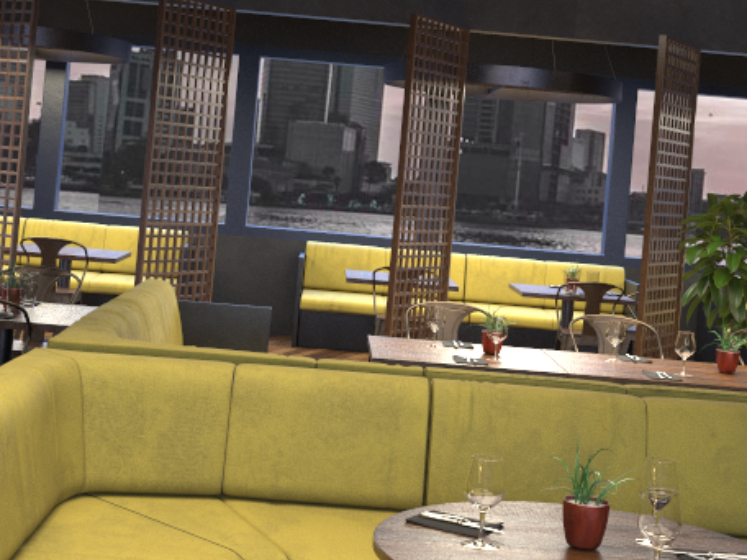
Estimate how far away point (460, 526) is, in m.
3.570
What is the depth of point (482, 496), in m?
3.361
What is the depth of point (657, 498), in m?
3.527
